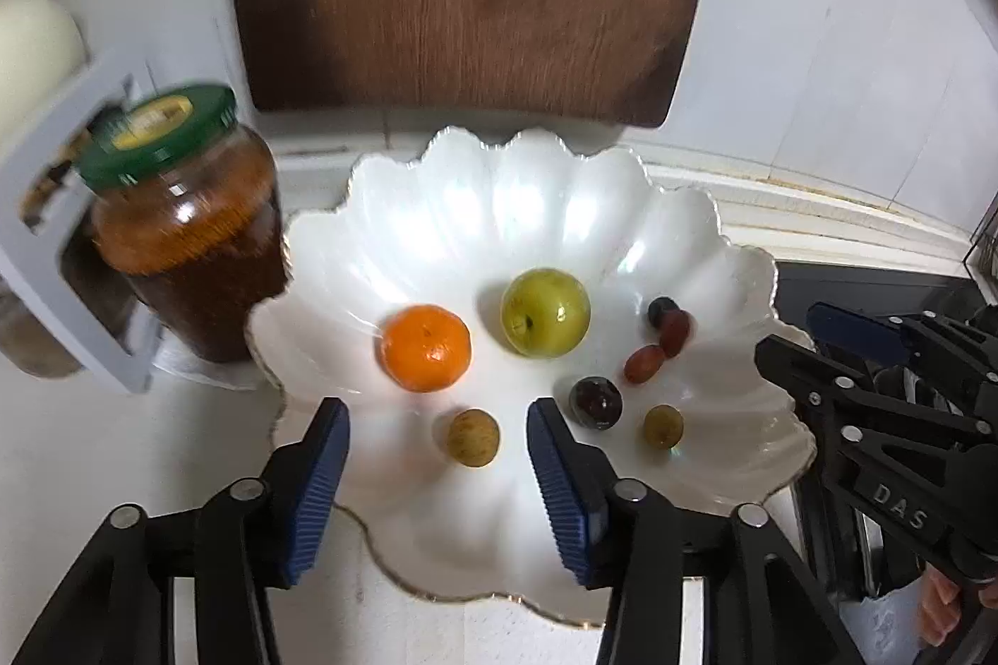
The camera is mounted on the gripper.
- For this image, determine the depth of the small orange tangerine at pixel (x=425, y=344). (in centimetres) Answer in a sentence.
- The small orange tangerine at pixel (x=425, y=344) has a depth from the camera of 20.7 cm.
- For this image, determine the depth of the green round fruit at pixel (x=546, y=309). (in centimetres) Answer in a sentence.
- The green round fruit at pixel (x=546, y=309) has a depth from the camera of 21.0 cm.
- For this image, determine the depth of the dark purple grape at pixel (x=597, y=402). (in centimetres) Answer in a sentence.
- The dark purple grape at pixel (x=597, y=402) has a depth from the camera of 19.7 cm.
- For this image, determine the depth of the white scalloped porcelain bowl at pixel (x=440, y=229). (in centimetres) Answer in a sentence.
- The white scalloped porcelain bowl at pixel (x=440, y=229) has a depth from the camera of 27.6 cm.
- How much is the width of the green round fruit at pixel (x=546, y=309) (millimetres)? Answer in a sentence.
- The green round fruit at pixel (x=546, y=309) measures 47 mm across.
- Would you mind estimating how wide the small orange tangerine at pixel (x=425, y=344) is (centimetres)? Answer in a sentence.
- The true width of the small orange tangerine at pixel (x=425, y=344) is 4.5 cm.
